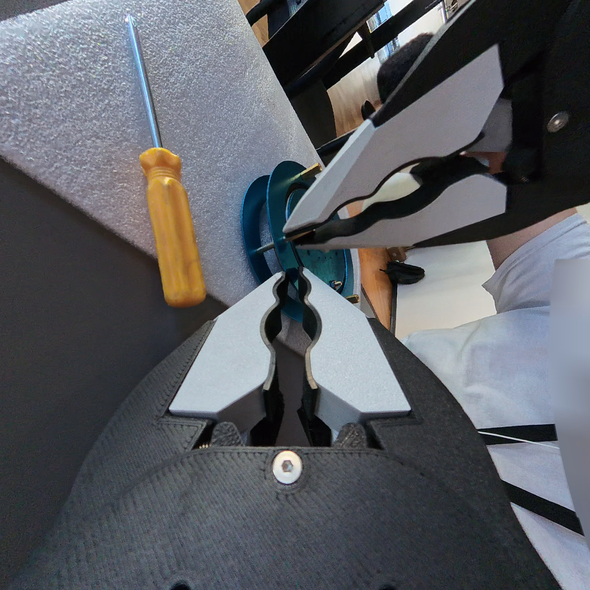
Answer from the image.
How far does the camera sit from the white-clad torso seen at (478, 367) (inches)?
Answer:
Approximately 13 inches
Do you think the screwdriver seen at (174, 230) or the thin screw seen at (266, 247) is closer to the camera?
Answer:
The screwdriver
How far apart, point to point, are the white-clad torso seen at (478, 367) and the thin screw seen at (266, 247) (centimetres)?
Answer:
Approximately 33 centimetres
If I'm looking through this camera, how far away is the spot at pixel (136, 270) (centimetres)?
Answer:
Approximately 10 centimetres
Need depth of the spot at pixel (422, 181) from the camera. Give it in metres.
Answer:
Approximately 0.13 metres
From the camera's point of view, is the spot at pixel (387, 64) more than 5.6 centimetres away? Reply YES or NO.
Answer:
YES
